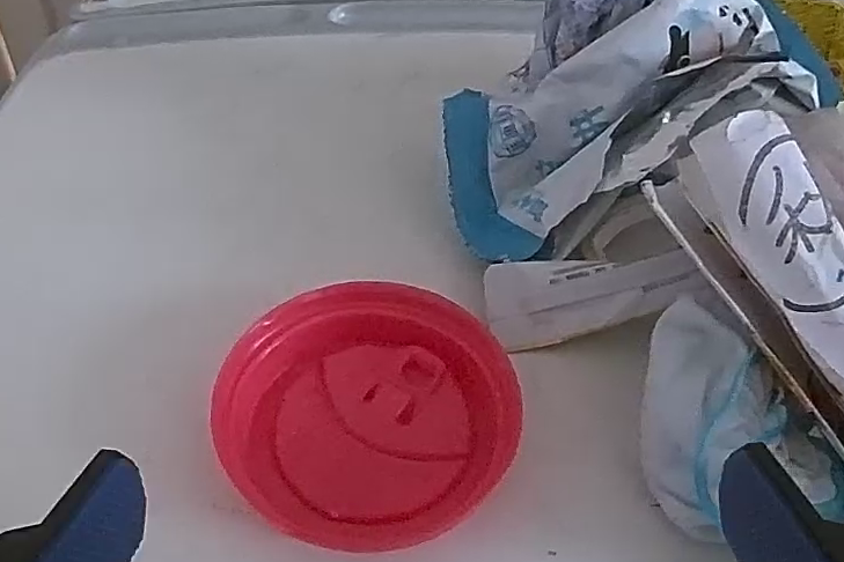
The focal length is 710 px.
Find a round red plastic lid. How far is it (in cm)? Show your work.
Pixel: (366, 414)
Endpoints: (255, 507), (479, 321)
Apparent size = sqrt((479 - 255)^2 + (507 - 321)^2) = 291 px
Actual size ≈ 8.6 cm
Depth = focal length * actual size / apparent size = 710 * 8.6 / 291 = 21.0 cm
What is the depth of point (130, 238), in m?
0.26
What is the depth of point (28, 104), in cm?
33.0
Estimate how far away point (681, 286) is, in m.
0.21
